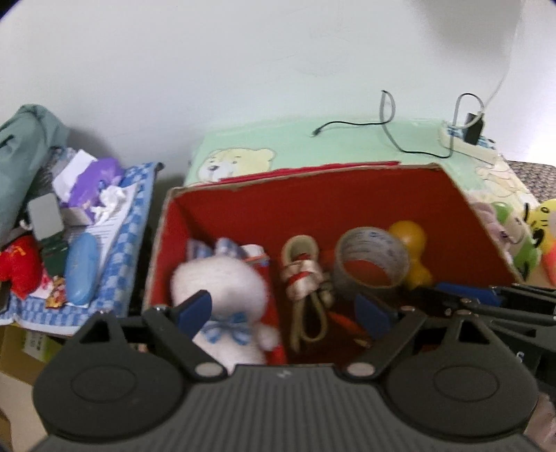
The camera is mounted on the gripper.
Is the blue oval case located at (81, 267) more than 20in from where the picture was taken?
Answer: nope
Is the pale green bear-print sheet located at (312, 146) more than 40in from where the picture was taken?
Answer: nope
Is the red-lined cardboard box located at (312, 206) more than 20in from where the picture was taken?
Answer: nope
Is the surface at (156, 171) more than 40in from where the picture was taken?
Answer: nope
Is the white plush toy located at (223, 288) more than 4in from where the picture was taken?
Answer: yep
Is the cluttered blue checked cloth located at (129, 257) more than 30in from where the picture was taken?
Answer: nope
